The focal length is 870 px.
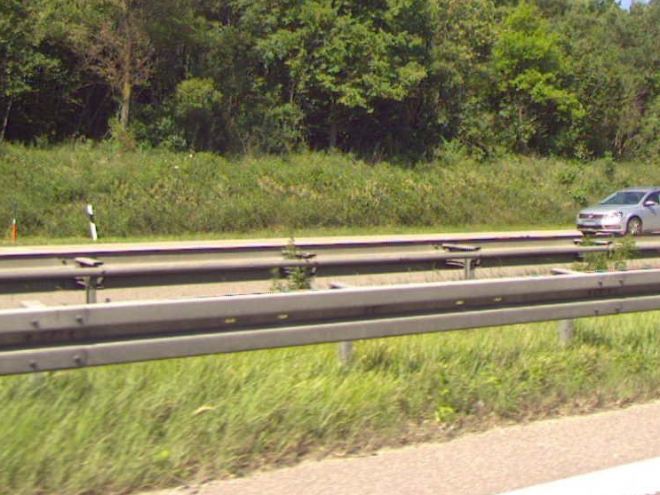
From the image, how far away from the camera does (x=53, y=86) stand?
3436 centimetres

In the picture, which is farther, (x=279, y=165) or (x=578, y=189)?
(x=578, y=189)

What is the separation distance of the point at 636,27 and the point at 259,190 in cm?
3653

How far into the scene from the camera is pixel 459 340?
6281 mm

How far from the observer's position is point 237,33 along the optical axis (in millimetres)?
36160

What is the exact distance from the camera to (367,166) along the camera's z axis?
34.9 meters

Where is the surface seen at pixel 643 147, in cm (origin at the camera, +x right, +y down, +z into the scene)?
(1723, -542, 4963)

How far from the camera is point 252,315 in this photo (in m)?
4.90

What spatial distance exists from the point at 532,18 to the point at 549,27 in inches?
47.7

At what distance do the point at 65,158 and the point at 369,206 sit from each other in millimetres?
11252

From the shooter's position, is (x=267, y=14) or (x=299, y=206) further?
(x=267, y=14)

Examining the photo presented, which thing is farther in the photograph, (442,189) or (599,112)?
(599,112)

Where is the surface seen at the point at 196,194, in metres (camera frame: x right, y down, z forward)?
(-4.60, -1.74, 29.64)

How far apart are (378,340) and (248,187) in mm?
25114

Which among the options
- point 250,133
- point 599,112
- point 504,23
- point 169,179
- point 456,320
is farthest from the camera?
point 599,112

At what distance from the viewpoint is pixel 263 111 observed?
3630cm

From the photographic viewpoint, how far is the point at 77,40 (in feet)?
111

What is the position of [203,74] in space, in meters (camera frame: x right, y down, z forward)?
(-4.74, -6.19, 31.90)

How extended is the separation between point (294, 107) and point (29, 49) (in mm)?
12350

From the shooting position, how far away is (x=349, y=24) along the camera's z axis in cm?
3489

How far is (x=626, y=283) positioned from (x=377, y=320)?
7.69ft

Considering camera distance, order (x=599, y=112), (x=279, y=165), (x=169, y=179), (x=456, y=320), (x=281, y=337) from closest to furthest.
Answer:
(x=281, y=337), (x=456, y=320), (x=169, y=179), (x=279, y=165), (x=599, y=112)

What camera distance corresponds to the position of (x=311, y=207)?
31398mm
